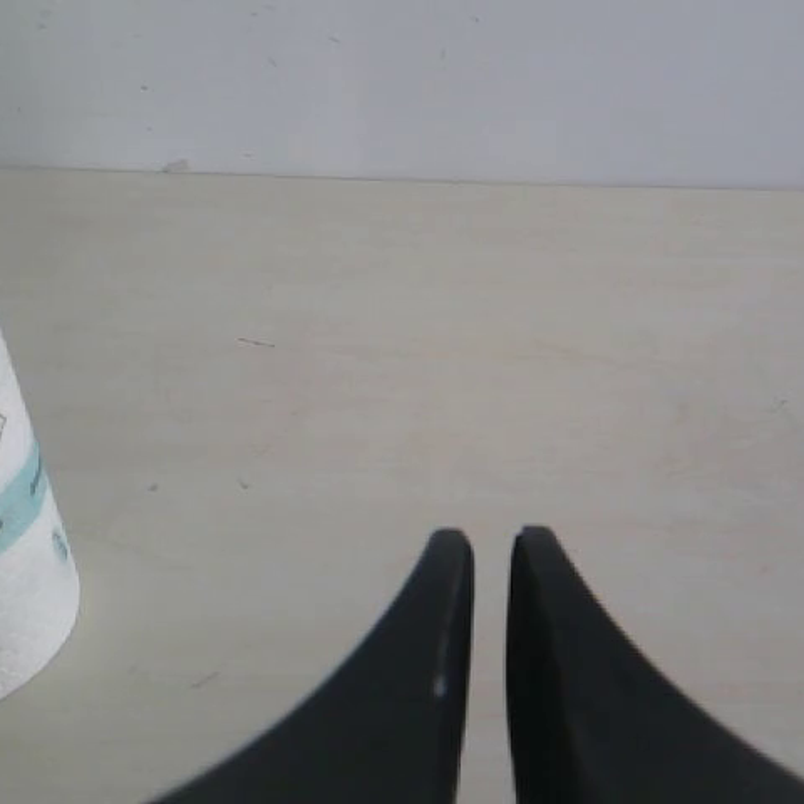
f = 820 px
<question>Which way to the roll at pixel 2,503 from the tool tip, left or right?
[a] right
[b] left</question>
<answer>[b]</answer>
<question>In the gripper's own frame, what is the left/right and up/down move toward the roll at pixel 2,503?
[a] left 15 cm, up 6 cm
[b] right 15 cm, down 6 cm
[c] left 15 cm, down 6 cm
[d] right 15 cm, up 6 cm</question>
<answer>[c]</answer>
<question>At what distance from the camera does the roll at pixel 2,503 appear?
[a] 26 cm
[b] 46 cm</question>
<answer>[a]</answer>
